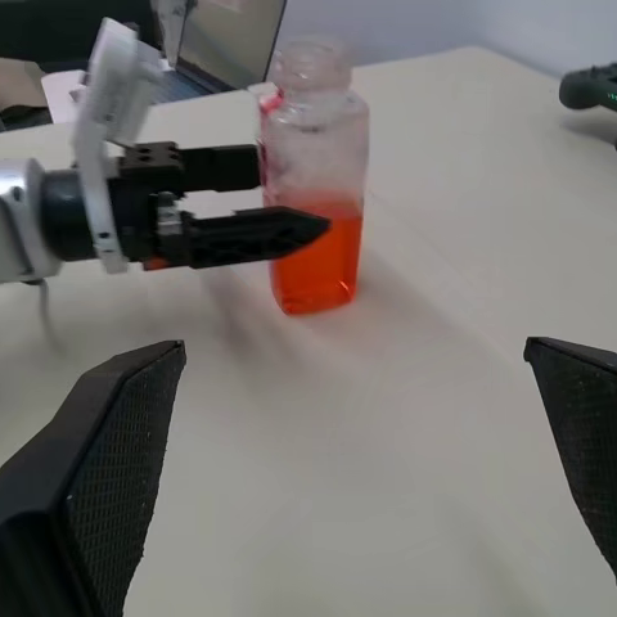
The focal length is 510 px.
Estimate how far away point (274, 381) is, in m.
0.294
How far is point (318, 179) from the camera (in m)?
0.270
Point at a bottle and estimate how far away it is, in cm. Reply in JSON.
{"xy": [316, 121], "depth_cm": 24.8}
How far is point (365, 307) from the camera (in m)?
0.343
